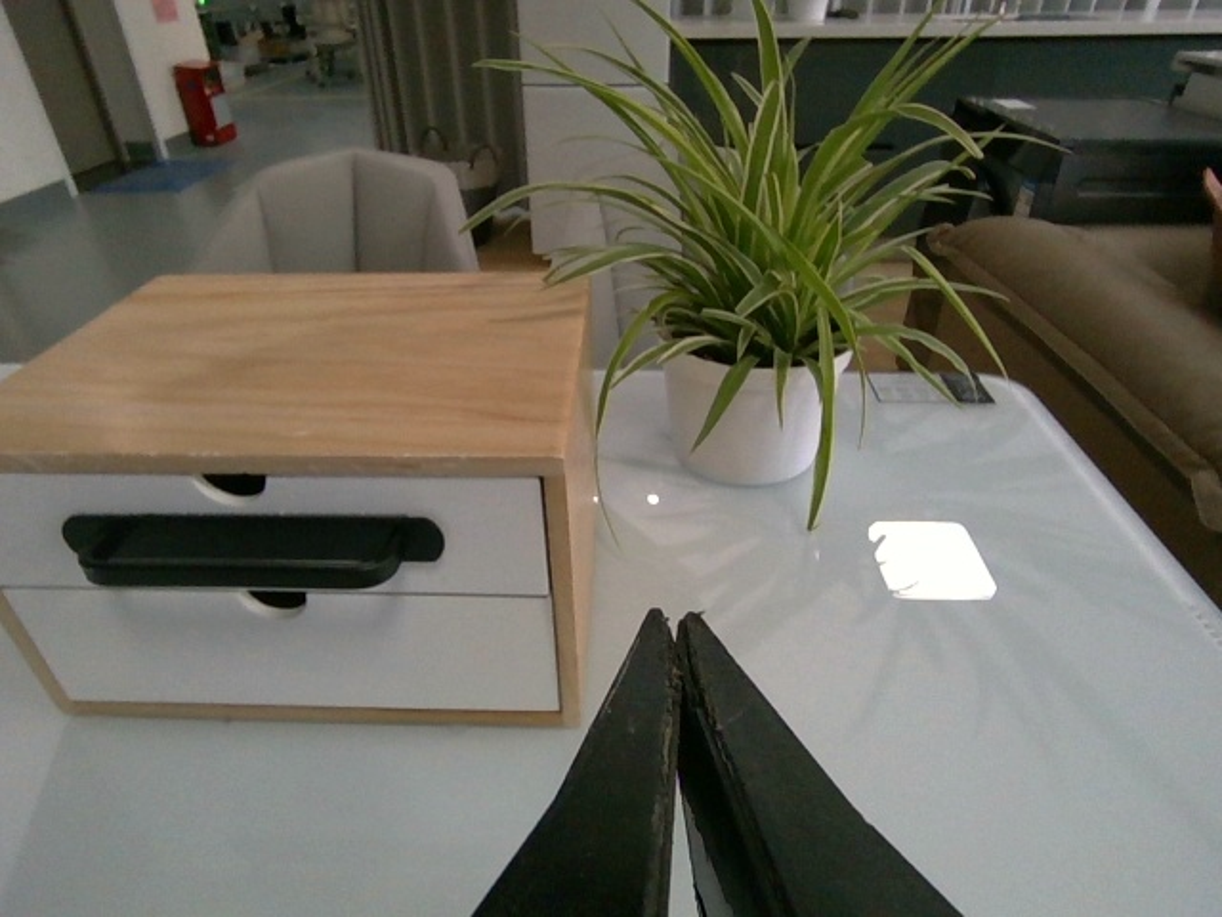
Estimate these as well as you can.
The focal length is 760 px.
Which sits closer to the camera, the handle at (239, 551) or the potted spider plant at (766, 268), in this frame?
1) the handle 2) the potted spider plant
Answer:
1)
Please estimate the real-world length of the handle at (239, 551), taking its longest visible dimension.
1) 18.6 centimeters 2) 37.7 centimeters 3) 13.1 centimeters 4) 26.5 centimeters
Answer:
1)
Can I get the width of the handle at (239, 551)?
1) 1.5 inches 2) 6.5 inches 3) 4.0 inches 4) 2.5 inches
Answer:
1)
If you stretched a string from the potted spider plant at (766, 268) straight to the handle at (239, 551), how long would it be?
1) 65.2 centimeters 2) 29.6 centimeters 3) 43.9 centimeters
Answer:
3)
